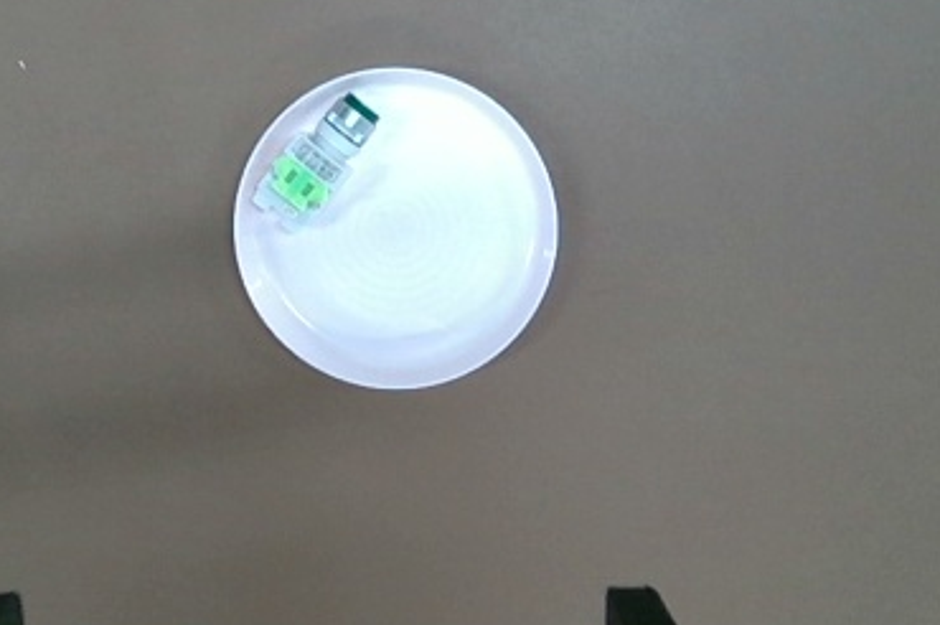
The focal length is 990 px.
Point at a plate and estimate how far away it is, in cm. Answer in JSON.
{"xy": [417, 273], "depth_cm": 57.8}
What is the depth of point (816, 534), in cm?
59.0
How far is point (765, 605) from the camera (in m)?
0.598
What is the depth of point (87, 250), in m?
0.594
